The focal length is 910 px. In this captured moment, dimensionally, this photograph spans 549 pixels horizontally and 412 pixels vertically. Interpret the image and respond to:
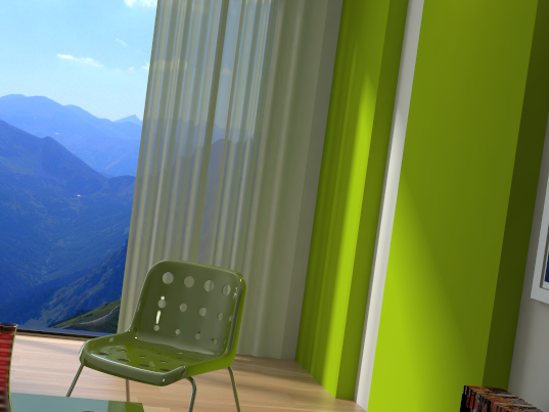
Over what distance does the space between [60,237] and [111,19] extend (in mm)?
2838

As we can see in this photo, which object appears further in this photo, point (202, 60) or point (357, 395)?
point (202, 60)

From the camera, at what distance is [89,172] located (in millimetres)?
11446

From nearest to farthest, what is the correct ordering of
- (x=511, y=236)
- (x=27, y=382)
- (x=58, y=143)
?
1. (x=511, y=236)
2. (x=27, y=382)
3. (x=58, y=143)

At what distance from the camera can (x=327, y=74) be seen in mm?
5678

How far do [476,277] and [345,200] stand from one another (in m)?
1.75

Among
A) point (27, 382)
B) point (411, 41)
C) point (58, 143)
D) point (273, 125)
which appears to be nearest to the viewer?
point (27, 382)

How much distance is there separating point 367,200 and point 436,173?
94 cm

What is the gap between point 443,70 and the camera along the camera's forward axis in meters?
4.00

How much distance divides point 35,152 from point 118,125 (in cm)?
110

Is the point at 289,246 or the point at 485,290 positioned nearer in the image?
the point at 485,290

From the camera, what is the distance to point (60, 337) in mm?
5404

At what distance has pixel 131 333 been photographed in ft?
11.8

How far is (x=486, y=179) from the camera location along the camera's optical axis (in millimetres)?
3475

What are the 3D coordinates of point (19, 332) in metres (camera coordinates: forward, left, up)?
(5.35, 1.53, -0.76)

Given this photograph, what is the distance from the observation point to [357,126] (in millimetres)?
5081

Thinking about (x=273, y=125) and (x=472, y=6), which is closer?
(x=472, y=6)

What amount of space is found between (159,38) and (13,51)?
6.43 meters

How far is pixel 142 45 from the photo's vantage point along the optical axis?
37.5 ft

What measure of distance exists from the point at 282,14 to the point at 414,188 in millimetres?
1777

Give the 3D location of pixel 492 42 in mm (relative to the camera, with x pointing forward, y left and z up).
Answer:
(3568, -838, 631)

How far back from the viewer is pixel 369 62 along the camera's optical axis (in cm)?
501

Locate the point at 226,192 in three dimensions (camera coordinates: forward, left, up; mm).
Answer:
(5465, 291, 80)
